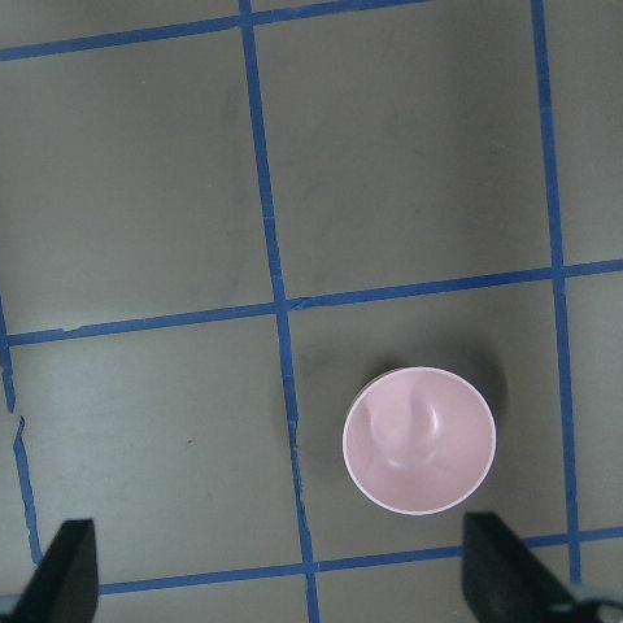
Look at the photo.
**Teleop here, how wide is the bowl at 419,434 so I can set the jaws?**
The width of the bowl at 419,434 is 11.9 cm.

